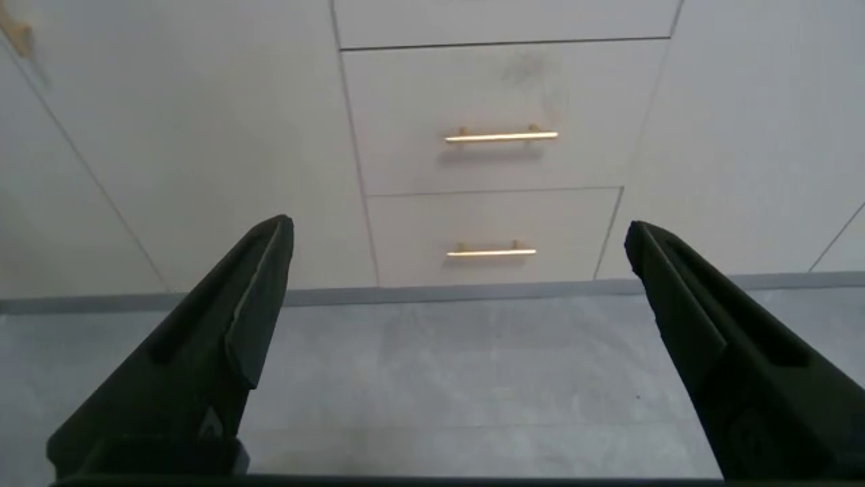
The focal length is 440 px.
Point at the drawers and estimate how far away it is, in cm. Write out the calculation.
Location: (500, 100)
Edge pixels: (354, 123), (643, 112)
Size in the image = sqrt((643 - 354)^2 + (123 - 112)^2) = 289 px
Physical size ≈ 38.6 cm
Distance from the camera = focal length * physical size / size in the image = 440 * 38.6 / 289 = 58.8 cm
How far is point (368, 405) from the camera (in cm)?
74.7
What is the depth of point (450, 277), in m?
0.80
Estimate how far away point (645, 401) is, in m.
0.74
